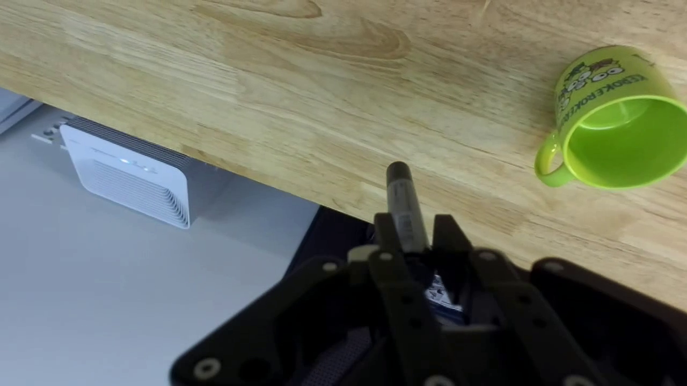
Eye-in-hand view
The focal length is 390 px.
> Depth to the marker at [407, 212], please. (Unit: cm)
Looks like 17.3 cm.
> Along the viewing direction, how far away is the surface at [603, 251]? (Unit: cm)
Somewhere near 48.6 cm.
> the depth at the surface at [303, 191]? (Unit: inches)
The depth is 22.4 in.
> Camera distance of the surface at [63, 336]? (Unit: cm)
Maybe 90.6 cm.
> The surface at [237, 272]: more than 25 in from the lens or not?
yes
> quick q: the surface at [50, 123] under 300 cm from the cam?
yes
